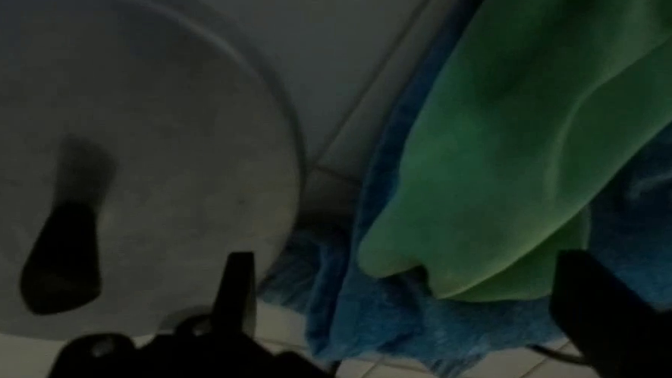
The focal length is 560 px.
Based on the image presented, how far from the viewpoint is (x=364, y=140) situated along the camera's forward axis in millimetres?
216

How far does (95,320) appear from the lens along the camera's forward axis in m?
0.22

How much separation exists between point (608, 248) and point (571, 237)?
0.04 m

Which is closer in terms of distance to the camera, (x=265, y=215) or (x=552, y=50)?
(x=552, y=50)

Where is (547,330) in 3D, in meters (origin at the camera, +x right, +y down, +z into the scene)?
(0.087, 0.058, 0.232)

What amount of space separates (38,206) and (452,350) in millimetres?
160

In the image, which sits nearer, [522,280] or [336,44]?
[336,44]

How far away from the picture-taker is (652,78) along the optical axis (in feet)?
0.62

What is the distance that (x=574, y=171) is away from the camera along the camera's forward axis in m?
0.19

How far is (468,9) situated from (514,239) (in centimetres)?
7.8

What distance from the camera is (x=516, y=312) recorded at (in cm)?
22.4

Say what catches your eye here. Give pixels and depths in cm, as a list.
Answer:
- green towel (519, 152): 18.0 cm
- blue towel (444, 329): 21.6 cm

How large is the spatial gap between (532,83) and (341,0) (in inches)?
2.53

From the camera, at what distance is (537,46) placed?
0.17m

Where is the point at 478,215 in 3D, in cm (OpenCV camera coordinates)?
(4.8, 0.9, 18.9)

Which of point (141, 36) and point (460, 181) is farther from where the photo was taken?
point (460, 181)

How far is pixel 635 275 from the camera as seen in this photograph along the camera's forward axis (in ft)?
0.75

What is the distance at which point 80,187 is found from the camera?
173 mm
